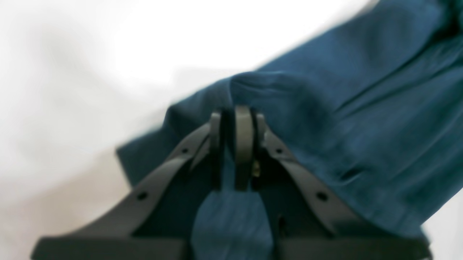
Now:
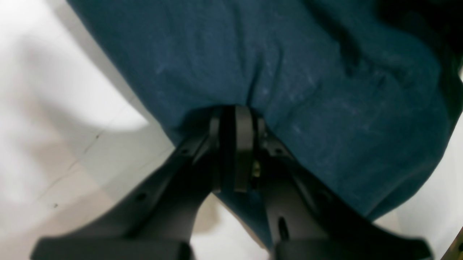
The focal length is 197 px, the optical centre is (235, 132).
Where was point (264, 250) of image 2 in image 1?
hidden
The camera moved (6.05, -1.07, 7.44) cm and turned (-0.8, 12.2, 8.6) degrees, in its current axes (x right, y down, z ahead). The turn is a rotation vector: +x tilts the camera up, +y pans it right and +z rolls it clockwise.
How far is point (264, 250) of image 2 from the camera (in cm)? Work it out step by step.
In image 1: hidden, so can't triangulate
Depth: about 13.3 cm
